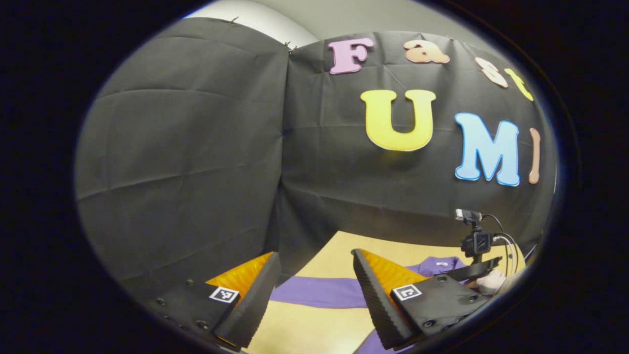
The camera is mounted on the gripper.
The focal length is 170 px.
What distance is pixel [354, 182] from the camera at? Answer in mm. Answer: 739
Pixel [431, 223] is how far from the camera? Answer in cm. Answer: 55.2
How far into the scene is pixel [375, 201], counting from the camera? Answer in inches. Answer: 26.9
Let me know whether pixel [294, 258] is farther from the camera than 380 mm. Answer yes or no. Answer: Yes.
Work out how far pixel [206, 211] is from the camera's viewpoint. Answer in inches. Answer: 23.8
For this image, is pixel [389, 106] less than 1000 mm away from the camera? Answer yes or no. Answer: Yes.
